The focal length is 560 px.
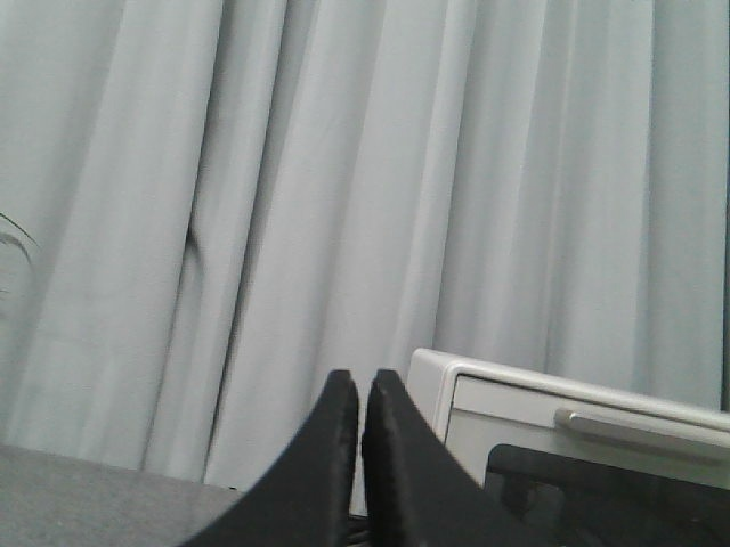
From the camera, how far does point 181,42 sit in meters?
0.725

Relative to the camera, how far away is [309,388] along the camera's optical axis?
0.703m

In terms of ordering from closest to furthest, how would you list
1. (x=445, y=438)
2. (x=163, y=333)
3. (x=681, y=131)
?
(x=445, y=438), (x=163, y=333), (x=681, y=131)

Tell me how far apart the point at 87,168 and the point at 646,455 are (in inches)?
26.89

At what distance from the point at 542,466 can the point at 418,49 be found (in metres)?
0.542

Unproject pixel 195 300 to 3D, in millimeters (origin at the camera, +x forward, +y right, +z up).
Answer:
(707, -213, -62)

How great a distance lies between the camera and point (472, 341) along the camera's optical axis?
727mm

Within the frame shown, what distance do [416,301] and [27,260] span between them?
48.0 cm

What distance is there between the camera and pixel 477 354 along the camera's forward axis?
719 mm

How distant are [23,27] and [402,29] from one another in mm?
481

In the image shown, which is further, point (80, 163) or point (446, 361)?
point (80, 163)

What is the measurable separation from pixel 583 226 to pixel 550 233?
0.137ft

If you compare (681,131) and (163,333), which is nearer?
(163,333)

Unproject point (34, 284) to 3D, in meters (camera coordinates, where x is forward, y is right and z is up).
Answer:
(0.696, -0.406, -0.041)

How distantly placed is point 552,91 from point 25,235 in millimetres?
697

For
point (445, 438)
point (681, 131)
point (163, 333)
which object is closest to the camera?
point (445, 438)

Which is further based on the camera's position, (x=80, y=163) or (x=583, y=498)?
(x=80, y=163)

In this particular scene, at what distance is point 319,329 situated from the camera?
2.345 ft

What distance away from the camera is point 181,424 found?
0.680 meters

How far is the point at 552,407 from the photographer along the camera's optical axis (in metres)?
0.414

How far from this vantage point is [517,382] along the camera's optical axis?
411 millimetres

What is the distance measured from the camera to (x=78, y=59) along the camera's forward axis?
28.62 inches

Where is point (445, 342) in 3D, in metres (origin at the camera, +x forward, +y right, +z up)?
(0.732, 0.104, -0.119)
